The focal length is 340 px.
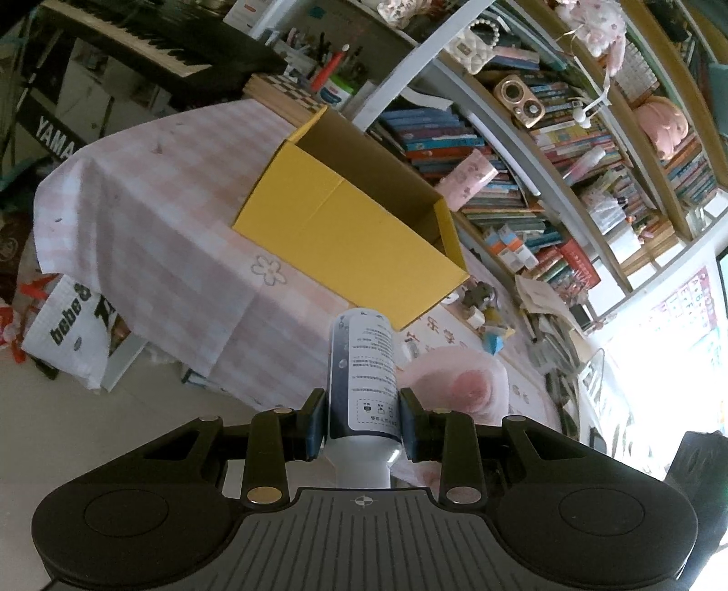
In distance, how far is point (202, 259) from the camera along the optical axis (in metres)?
0.297

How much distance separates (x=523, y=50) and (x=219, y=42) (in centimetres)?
72.3

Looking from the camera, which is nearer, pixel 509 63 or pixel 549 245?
pixel 509 63

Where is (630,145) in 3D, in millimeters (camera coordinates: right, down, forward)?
(742, -472, 644)

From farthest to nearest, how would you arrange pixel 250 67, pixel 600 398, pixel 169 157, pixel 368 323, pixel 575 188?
pixel 600 398 > pixel 575 188 > pixel 250 67 > pixel 169 157 > pixel 368 323

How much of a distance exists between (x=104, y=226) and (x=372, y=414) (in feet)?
1.209

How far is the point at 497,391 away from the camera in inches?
6.97

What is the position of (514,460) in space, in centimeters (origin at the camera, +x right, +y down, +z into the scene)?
(3.7, 3.7, 7.4)

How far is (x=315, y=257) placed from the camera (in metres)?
0.351

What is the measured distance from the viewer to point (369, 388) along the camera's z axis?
0.127 metres

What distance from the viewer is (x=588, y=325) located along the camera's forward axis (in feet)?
3.032

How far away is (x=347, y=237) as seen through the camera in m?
0.331

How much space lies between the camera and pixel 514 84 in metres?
0.609

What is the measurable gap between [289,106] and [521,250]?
0.705 metres

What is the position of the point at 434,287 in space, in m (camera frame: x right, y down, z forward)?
(0.076, -0.028, 0.371)

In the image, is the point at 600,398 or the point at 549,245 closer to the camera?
the point at 549,245

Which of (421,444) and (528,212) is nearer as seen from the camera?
(421,444)

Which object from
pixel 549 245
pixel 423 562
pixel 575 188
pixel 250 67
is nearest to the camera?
pixel 423 562

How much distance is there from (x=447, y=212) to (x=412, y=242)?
173mm

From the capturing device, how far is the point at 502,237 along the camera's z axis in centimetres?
87.0

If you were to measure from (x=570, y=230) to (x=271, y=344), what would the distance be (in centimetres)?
107.6

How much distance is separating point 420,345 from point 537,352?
1.450 ft

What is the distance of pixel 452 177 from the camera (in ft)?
2.570
